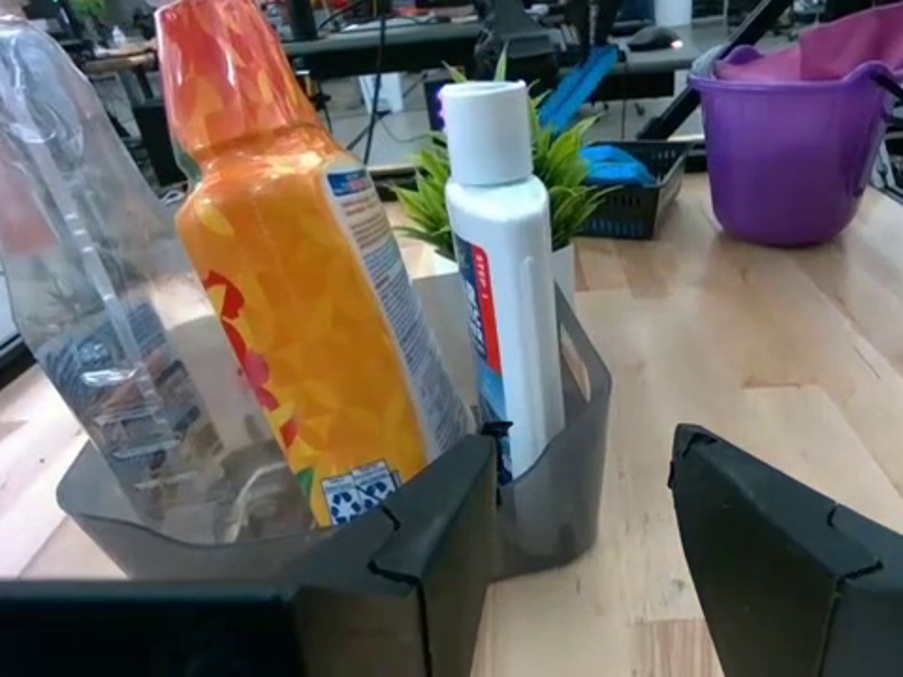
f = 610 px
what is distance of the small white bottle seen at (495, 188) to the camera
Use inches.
Approximately 7.4 inches.
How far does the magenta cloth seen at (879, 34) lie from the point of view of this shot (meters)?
I'd say 0.450 meters.
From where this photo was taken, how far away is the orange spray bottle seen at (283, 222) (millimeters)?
Approximately 191 millimeters.
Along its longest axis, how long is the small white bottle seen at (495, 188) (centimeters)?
close to 12.5 centimeters
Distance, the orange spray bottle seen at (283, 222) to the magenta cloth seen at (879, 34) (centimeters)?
I'd say 46.6 centimeters.
